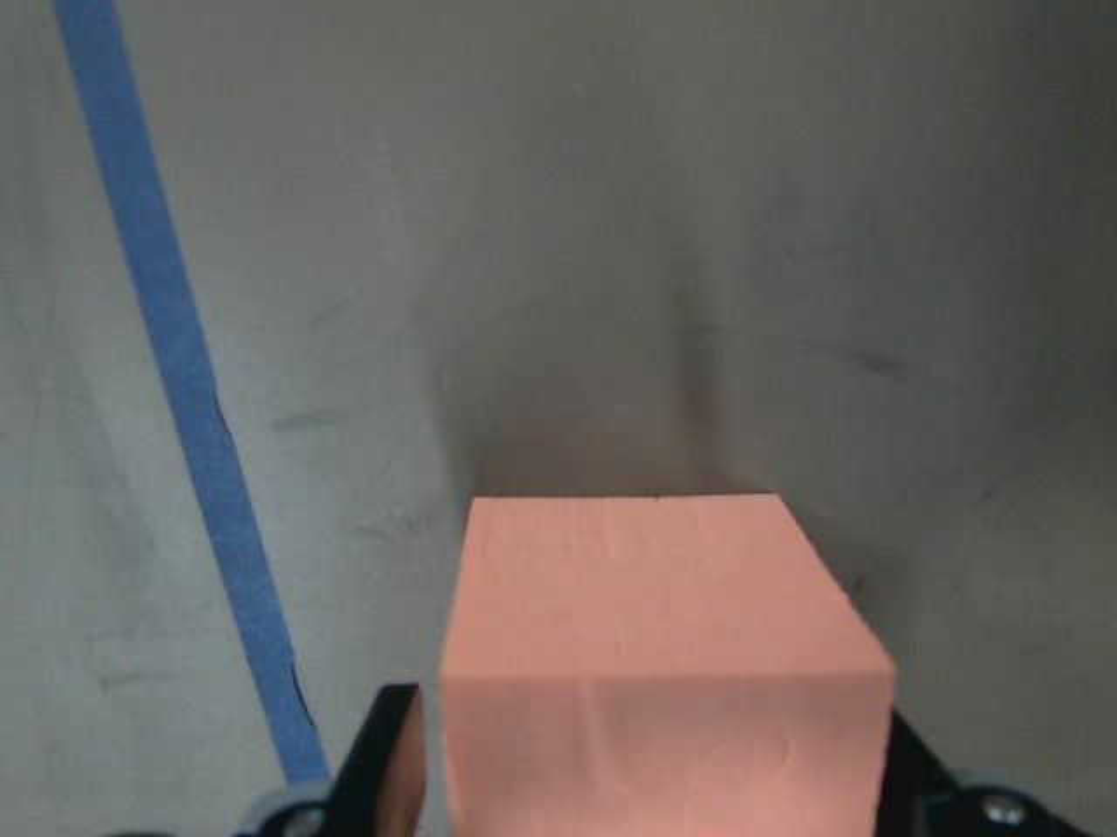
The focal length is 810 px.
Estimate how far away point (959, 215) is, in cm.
14.7
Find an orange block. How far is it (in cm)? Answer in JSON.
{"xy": [660, 670], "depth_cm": 10.7}
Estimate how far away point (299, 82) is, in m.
0.136
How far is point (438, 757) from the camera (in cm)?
18.0
